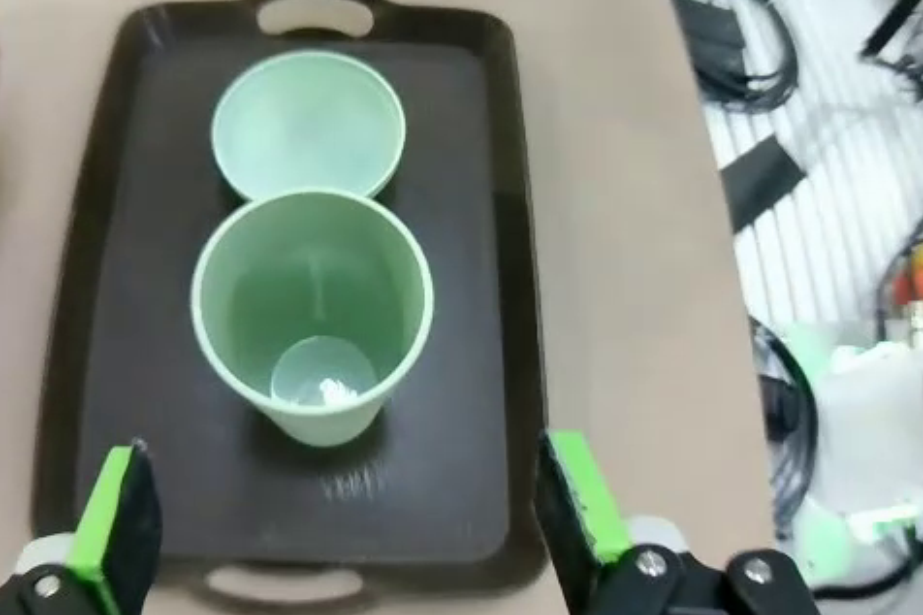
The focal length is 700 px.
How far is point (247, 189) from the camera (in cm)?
39.7
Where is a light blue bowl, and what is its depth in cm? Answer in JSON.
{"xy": [305, 117], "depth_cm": 42.6}
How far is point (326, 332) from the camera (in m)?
0.402
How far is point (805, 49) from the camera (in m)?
0.749
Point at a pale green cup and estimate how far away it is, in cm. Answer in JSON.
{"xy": [309, 282], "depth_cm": 33.8}
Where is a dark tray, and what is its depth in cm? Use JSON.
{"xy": [425, 499], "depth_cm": 38.0}
